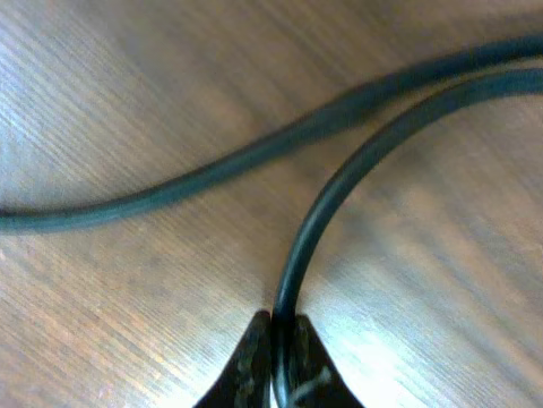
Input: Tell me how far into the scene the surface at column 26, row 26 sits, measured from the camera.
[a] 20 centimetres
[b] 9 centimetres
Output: [b] 9 centimetres
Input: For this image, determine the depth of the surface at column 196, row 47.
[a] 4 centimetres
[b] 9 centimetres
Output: [b] 9 centimetres
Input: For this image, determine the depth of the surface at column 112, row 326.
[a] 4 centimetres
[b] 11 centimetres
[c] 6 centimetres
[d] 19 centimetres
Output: [b] 11 centimetres
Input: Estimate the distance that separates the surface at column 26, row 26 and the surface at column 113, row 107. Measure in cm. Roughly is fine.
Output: 3 centimetres
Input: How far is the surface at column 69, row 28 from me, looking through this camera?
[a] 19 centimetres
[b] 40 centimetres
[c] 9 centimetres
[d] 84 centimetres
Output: [c] 9 centimetres
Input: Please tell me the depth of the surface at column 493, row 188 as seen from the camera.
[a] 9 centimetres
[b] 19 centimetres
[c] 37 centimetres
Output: [a] 9 centimetres
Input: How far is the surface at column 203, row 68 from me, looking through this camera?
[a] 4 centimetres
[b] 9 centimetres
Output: [b] 9 centimetres
